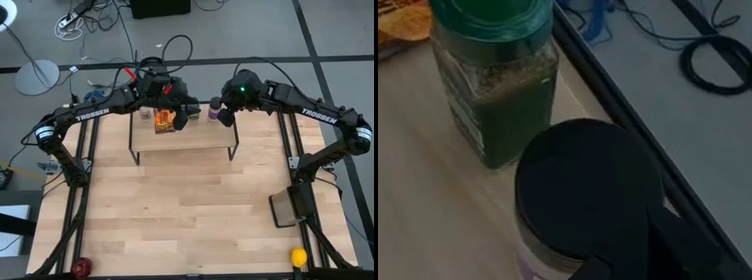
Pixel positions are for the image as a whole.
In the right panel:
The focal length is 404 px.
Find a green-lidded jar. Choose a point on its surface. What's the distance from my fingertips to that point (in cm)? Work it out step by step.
Where the fingertips would meet: at (644, 220), depth: about 10.9 cm
Green-lidded jar: at (494, 57), depth: about 15.4 cm
Forward = object depth - fingertip depth = 15.4 - 10.9 = 4.5 cm
Right of the fingertips: about -5.3 cm
Down from the fingertips: about -5.5 cm
Total distance = sqrt(forward^2 + right^2 + down^2) = sqrt(4.5^2 + (-5.3)^2 + (-5.5)^2) = 8.9 cm
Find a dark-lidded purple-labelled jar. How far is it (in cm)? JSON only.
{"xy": [577, 217], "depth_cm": 11.6}
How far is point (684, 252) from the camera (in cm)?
7.5
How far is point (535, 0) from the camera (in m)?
0.15
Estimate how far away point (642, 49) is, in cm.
150.9
